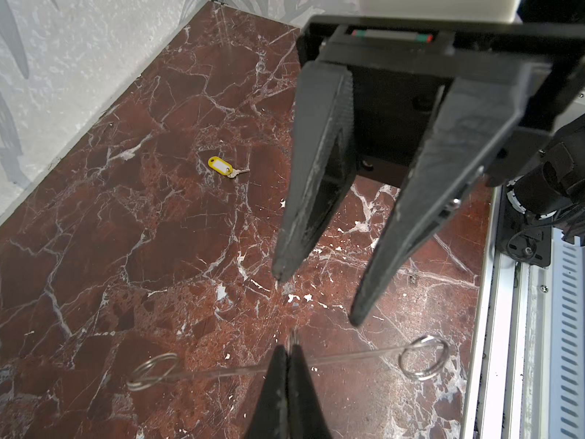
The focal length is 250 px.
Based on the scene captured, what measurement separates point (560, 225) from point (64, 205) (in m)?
0.797

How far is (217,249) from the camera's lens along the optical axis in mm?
374

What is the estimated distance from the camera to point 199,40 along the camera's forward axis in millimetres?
557

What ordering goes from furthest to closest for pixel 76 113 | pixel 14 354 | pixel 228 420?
pixel 76 113
pixel 14 354
pixel 228 420

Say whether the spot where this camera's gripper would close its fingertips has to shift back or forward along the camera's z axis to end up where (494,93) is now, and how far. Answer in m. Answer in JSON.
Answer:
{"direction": "back", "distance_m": 0.020}

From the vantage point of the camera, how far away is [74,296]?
0.347m

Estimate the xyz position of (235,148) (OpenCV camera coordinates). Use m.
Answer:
(-0.104, -0.120, 0.445)

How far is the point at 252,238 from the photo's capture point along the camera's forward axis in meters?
0.382

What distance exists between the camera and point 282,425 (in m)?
0.061

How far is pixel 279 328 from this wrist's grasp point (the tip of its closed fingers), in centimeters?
25.6

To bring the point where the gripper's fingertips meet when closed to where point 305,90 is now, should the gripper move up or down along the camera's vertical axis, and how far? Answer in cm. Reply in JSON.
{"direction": "up", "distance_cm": 9.9}

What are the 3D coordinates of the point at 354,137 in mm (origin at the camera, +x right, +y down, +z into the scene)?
(31, -38, 125)

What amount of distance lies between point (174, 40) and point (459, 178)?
68.6cm

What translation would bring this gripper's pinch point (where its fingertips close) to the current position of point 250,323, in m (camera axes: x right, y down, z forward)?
(-0.056, 0.082, 0.242)

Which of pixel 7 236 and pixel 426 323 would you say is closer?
pixel 426 323

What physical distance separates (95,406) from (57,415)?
4.5cm

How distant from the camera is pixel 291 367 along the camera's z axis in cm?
7.9

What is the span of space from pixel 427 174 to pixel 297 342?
0.303 metres

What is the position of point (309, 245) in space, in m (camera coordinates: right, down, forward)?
(0.008, 0.011, 0.112)

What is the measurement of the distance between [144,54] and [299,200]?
648 millimetres

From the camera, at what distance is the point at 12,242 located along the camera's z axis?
14.77 inches

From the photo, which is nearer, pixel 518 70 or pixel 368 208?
pixel 518 70

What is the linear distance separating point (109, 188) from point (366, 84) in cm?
46.3

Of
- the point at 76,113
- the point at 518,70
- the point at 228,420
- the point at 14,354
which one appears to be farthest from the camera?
the point at 76,113

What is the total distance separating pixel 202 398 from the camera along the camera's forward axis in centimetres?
30.4

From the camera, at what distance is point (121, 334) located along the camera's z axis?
33.0 cm

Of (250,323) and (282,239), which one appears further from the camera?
(250,323)
